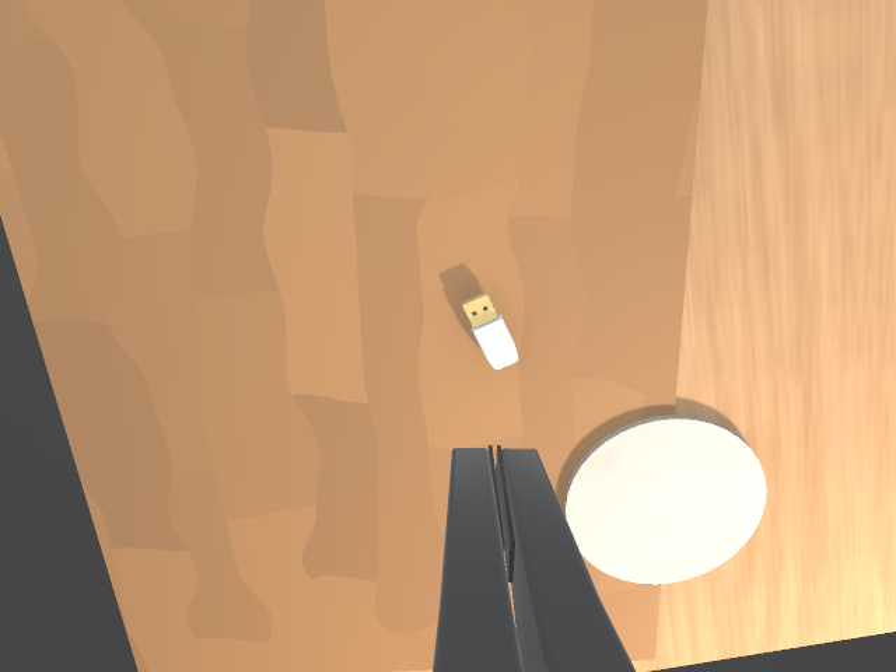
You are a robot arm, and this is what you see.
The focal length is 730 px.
### Relative to the gripper, how far over to the left or right is the coaster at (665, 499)? Answer in a sentence.
The left/right displacement of the coaster relative to the tool tip is 10.2 centimeters right.

### do i go right to grab point (290, 448)?
no

### Find: distance between gripper tips and point (625, 184). Answer in a sentence.
Distance from the claw tips to point (625, 184) is estimated at 20.5 centimeters.

### Vertically, in the gripper's view, how far is the coaster from the jaws' center line? Answer in a sentence.
In tool coordinates, the vertical delta from the gripper's pointing axis to the coaster is 13.9 centimeters down.

### Exercise: find the lateral displacement from the fingertips to point (637, 454). Answer in a sentence.
The sideways correction needed to align the end effector with point (637, 454) is 8.5 centimeters right.

### how much further forward from the fingertips to the coaster
Answer in a sentence.
The coaster lies ahead of the gripper tips, along the gripper axis, by 19.5 centimeters.

### Give the straight-line distance between the plug and the tool tip. Answer in a sentence.
The Euclidean distance from the gripper fingertips to the plug is 19.1 centimeters.

